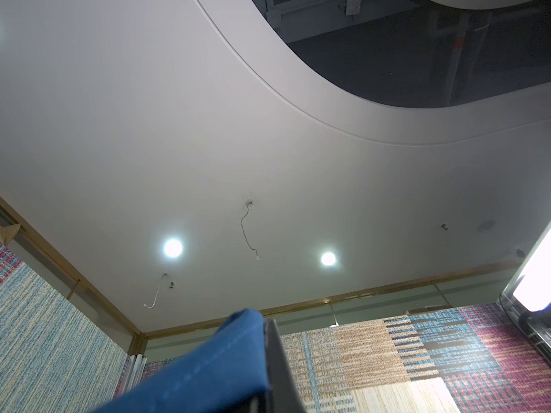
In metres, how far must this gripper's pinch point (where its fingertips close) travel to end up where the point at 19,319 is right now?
0.564

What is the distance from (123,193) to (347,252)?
6.288 ft

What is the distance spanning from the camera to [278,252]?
6.938ft

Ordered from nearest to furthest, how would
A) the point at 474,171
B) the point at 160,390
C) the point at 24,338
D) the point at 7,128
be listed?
the point at 160,390 < the point at 24,338 < the point at 7,128 < the point at 474,171

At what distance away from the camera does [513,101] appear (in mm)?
1556

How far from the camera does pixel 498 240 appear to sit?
7.623 feet

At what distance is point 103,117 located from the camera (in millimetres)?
1303

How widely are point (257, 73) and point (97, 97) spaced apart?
36.02 inches

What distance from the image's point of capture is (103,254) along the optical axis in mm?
1908

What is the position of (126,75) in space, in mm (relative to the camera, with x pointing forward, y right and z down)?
(1202, -818, -674)

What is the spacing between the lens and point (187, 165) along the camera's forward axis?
153.7cm

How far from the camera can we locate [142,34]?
43.80 inches

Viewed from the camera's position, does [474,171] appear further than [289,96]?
Yes

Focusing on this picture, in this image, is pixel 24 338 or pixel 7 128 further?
pixel 7 128

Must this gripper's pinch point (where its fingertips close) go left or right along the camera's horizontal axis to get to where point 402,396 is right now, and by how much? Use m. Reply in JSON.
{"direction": "right", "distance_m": 0.278}

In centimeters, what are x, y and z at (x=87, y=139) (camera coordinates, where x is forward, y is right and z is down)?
(136.3, -117.0, -39.3)

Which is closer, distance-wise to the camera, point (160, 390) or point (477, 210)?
point (160, 390)

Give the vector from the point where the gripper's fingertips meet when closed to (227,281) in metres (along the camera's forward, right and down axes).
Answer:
(2.169, -0.473, 0.630)

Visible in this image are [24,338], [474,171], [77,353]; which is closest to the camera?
[24,338]

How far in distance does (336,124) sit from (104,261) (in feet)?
7.063

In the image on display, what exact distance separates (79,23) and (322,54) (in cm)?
143.0

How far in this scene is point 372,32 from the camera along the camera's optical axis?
1.606 metres

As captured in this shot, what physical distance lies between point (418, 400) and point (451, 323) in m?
0.206

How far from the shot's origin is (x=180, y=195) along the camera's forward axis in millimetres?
1666

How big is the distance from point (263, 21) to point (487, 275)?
3.044 m

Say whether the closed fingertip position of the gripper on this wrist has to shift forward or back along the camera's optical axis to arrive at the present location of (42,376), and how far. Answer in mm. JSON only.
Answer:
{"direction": "forward", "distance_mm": 327}

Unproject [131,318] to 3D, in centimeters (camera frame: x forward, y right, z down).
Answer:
(244.7, -155.8, 113.0)
